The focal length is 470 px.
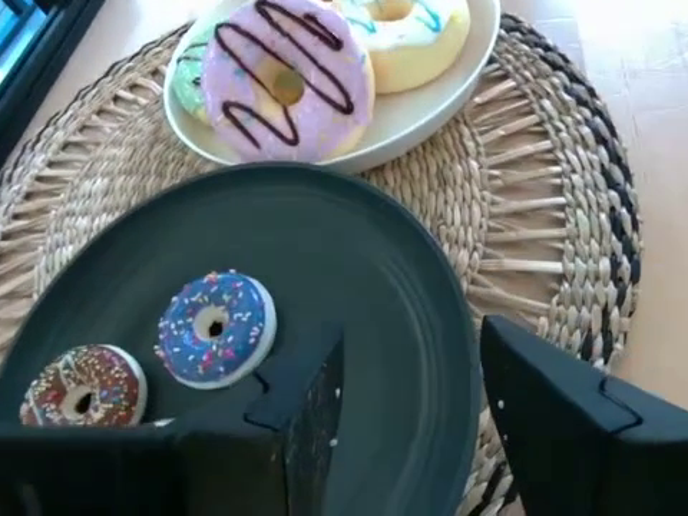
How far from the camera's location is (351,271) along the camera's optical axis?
0.668 feet

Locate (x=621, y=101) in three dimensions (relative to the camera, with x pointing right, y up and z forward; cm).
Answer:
(13.9, 7.9, 22.4)

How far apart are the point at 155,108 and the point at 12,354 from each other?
0.589 ft

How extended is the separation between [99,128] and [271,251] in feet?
0.61

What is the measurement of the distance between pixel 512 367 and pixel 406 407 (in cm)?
8.5

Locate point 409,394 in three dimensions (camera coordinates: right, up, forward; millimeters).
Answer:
(24, -50, 167)

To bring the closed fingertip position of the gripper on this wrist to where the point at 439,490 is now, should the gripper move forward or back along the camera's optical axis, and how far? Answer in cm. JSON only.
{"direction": "forward", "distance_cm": 2.9}

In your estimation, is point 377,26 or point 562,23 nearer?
point 377,26

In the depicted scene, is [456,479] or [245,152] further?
[245,152]

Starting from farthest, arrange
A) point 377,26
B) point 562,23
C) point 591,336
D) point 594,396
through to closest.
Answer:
point 562,23 > point 377,26 > point 591,336 > point 594,396

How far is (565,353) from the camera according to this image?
0.08m

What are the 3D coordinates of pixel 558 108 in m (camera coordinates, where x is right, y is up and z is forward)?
(0.109, 0.076, 0.231)

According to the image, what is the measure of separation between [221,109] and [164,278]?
0.276ft

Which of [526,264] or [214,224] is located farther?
[214,224]

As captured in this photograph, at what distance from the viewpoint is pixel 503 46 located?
0.26 m

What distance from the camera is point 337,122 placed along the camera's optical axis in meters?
0.21

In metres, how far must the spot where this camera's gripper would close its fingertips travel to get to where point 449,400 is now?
0.06

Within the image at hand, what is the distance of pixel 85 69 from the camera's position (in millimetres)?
371

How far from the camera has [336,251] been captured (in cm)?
21.0

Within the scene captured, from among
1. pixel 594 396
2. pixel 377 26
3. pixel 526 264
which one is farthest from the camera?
pixel 377 26

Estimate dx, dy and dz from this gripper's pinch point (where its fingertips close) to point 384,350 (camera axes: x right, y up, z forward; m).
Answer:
(0.000, -0.016, 0.073)

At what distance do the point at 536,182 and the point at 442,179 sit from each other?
0.04m

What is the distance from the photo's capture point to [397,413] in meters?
0.17

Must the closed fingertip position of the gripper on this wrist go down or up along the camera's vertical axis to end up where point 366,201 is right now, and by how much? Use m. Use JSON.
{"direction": "up", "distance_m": 0.045}

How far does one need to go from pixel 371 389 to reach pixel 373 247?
59mm

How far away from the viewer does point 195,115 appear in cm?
26.8

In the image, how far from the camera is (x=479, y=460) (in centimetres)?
16.1
